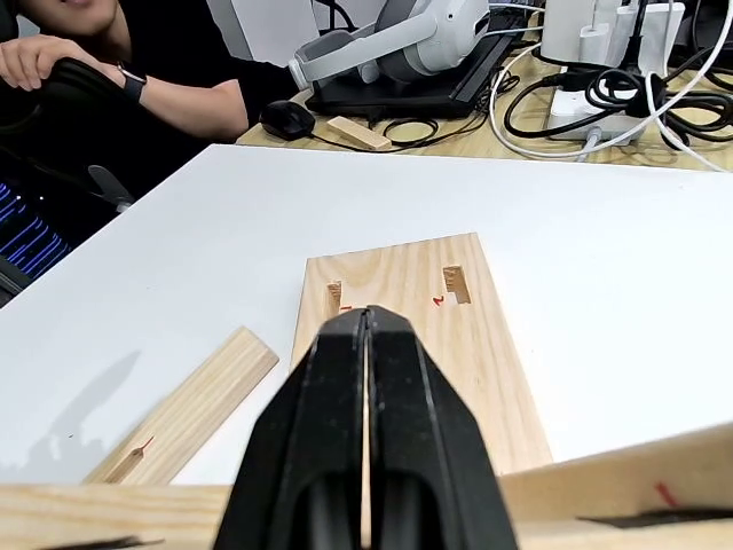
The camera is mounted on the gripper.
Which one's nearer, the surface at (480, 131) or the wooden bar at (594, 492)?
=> wooden bar at (594, 492)
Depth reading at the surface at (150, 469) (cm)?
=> 18.8
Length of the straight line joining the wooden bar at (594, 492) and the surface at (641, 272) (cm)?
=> 18.4
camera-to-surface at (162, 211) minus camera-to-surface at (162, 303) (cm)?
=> 9.3
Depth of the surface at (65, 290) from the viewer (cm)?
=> 32.8
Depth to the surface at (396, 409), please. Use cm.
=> 6.1
